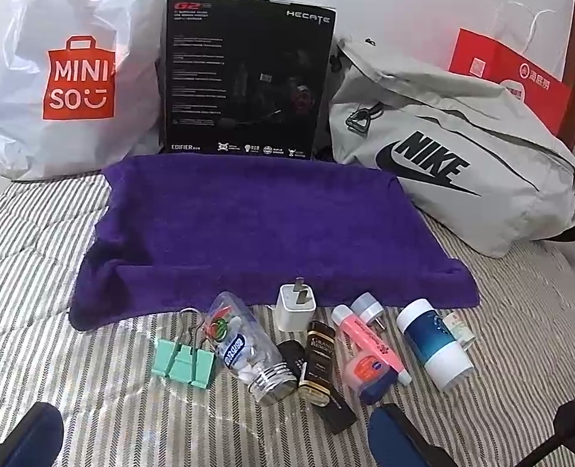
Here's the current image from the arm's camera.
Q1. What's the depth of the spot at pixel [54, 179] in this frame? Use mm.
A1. 418 mm

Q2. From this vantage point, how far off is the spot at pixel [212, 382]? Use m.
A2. 0.24 m

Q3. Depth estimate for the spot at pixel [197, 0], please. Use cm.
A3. 37 cm

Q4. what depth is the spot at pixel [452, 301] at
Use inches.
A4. 13 in

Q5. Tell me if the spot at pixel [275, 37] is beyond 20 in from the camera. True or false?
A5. false

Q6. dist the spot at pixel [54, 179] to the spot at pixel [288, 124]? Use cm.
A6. 33 cm

